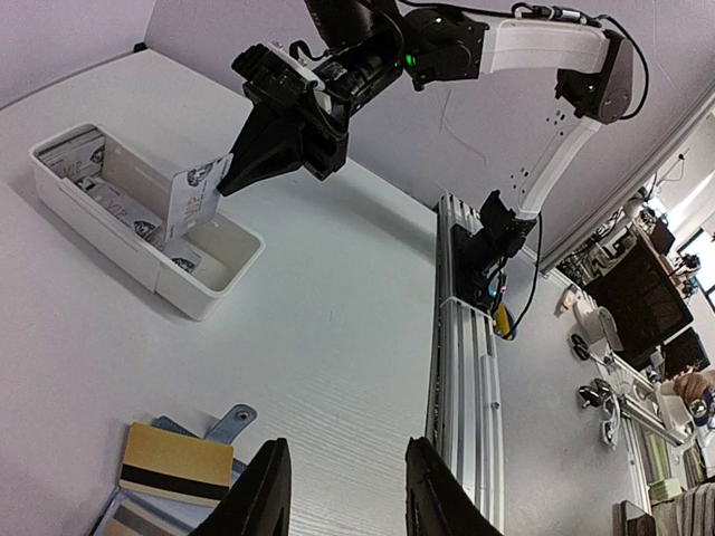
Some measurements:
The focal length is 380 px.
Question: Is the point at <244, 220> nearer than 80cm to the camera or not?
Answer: Yes

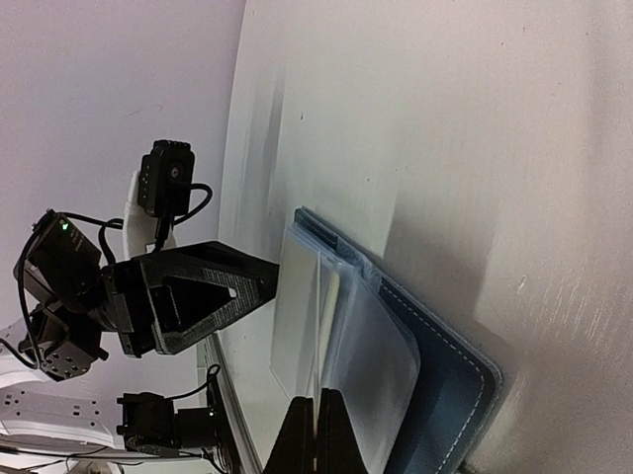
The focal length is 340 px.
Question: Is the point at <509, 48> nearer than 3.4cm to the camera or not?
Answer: No

